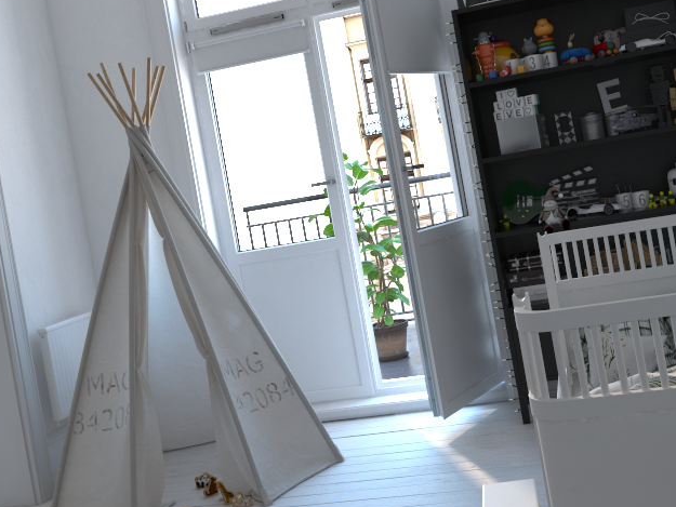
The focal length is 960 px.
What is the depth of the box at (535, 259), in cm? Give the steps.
Endpoints: (507, 269), (564, 259)
Physical span ~ 23.8 cm
Apparent span = sqrt((564 - 507)**2 + (269 - 259)**2) = 58 px
Depth = focal length * physical span / apparent span = 960 * 23.8 / 58 = 393.9 cm
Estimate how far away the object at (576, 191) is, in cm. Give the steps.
Endpoints: (569, 172), (585, 214)
Physical span ~ 18.6 cm
Apparent span = sqrt((585 - 569)**2 + (214 - 172)**2) = 45 px
Depth = focal length * physical span / apparent span = 960 * 18.6 / 45 = 396.8 cm
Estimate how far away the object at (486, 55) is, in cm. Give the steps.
Endpoints: (486, 32), (486, 78)
Physical span ~ 18.8 cm
Apparent span = 78 - 32 = 46 px
Depth = focal length * physical span / apparent span = 960 * 18.8 / 46 = 392.3 cm
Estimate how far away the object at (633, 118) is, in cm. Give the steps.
Endpoints: (604, 123), (669, 111)
Physical span ~ 26.5 cm
Apparent span = sqrt((669 - 604)**2 + (123 - 111)**2) = 66 px
Depth = focal length * physical span / apparent span = 960 * 26.5 / 66 = 385.5 cm
